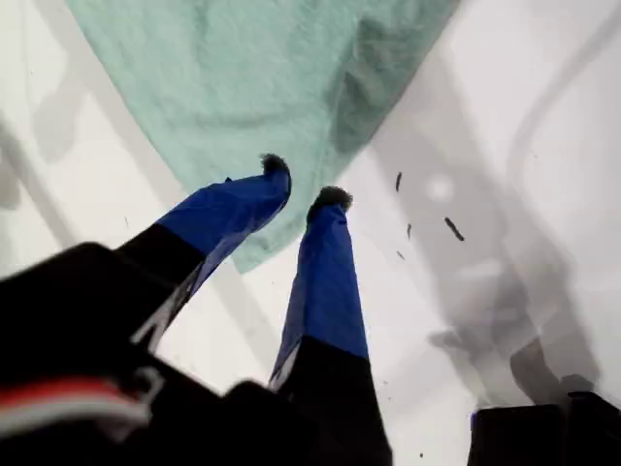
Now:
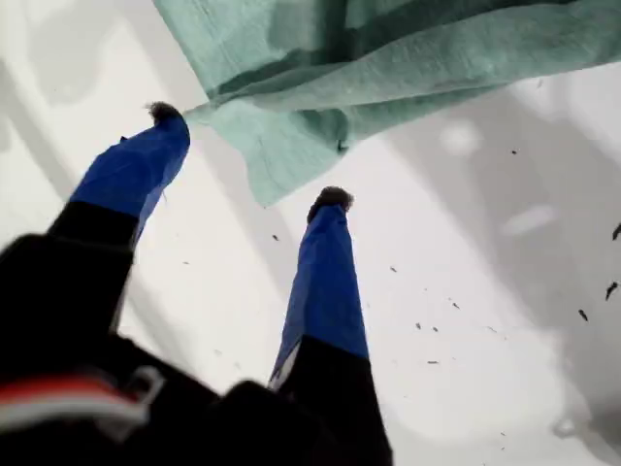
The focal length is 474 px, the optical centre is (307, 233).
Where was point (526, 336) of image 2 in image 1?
[376, 276]
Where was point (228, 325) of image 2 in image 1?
[178, 324]
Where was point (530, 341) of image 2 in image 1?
[380, 279]
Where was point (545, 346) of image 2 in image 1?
[390, 281]
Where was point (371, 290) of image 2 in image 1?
[272, 262]
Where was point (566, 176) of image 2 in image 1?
[363, 143]
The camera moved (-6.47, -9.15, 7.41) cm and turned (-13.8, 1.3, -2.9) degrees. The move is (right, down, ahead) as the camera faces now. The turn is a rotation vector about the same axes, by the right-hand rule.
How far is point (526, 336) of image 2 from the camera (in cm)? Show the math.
In image 1: (376, 276)
Lens distortion: small
Corrected for the turn = (376, 276) rotated by (13.8, -1.3, 2.9) degrees = (366, 164)
Disparity in y = 164 - 336 = -172 px
Pixels from centre = 164 - 233 = -69 px
Depth = (focal length * move down - pixels from centre * move ahead) / disparity = (474 * (-9.15) - (-69) * 7.41) / (-172) = (-4337.1 - (-511.29)) / (-172) = -3825.81 / (-172) = 22.2 cm
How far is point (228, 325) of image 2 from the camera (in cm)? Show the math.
In image 1: (178, 324)
Lens distortion: small
Corrected for the turn = (178, 324) rotated by (13.8, -1.3, 2.9) degrees = (167, 202)
Disparity in y = 202 - 325 = -123 px
Pixels from centre = 202 - 233 = -31 px
Depth = (focal length * move down - pixels from centre * move ahead) / disparity = (474 * (-9.15) - (-31) * 7.41) / (-123) = (-4337.1 - (-229.71)) / (-123) = -4107.39 / (-123) = 33.4 cm
